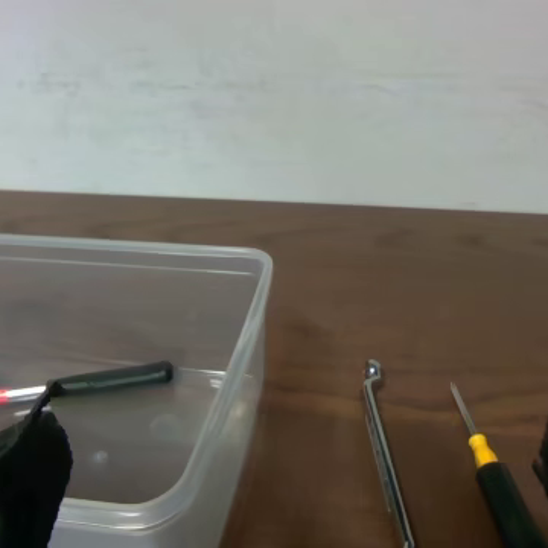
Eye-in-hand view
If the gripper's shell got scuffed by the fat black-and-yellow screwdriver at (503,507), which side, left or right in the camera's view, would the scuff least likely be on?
Left.

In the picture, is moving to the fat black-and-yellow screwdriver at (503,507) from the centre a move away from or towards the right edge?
Towards.

